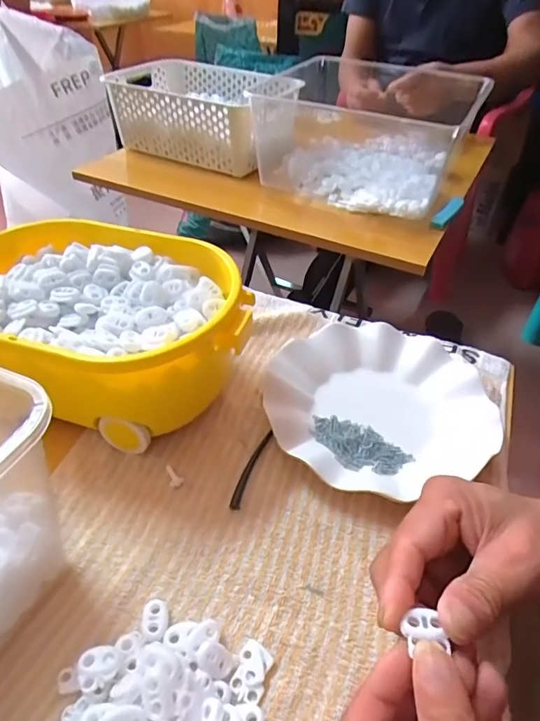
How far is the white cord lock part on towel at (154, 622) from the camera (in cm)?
27.8
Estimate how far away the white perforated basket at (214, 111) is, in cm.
83.7
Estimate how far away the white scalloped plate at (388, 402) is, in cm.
39.6
